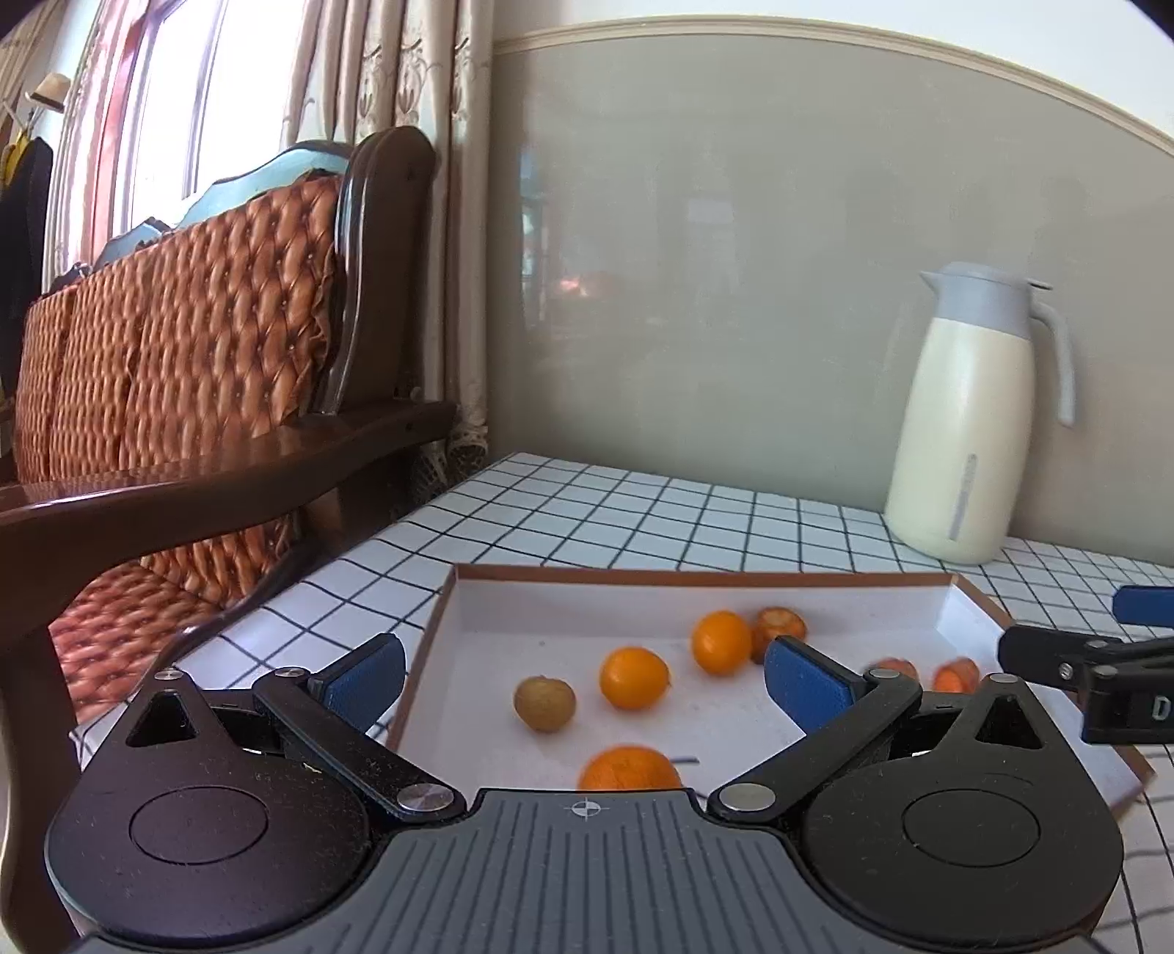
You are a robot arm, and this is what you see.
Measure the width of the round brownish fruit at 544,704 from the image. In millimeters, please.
29 millimeters.

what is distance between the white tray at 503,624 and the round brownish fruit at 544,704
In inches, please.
3.3 inches.

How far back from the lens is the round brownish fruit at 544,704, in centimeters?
24.0 centimeters.

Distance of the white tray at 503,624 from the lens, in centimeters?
31.6 centimeters.

